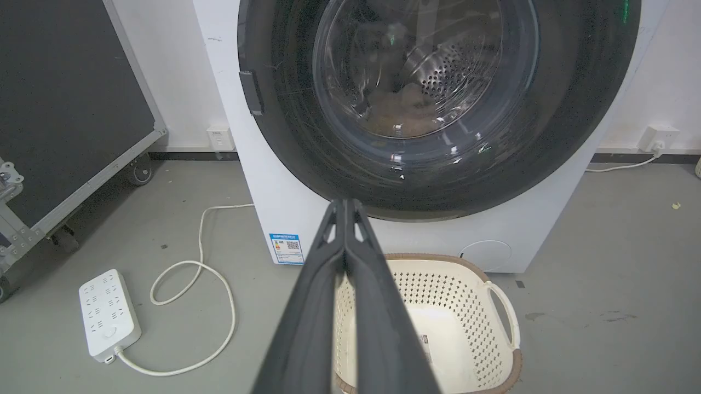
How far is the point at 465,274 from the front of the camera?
0.520 metres

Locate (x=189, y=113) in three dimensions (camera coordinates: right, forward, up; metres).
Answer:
(-0.642, 1.059, 0.316)

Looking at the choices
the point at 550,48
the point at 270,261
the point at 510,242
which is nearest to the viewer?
the point at 550,48

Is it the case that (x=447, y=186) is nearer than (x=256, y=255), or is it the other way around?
(x=447, y=186)

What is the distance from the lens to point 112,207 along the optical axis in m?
0.964

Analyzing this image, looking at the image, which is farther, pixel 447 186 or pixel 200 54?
pixel 200 54

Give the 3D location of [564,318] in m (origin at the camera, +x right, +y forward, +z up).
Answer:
(0.471, 0.569, -0.280)

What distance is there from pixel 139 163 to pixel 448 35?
3.887 ft

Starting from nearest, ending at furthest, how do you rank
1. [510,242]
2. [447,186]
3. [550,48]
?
[550,48] < [447,186] < [510,242]

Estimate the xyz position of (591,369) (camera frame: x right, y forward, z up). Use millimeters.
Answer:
(466, 488, -344)

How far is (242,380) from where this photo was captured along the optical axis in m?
0.505

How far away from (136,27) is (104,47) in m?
0.130

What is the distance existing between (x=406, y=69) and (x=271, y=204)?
360 millimetres

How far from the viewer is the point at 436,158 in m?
0.453

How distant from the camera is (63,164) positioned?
0.705 metres

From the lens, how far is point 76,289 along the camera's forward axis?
686 millimetres

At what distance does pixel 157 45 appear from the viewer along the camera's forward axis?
2.973ft

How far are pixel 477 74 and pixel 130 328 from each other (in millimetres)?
845

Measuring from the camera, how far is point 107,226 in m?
0.883

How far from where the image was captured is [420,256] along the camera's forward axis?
0.532 meters

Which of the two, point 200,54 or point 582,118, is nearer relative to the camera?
point 582,118

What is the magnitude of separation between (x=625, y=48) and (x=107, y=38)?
1.270 m

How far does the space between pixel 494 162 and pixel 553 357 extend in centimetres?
43.0
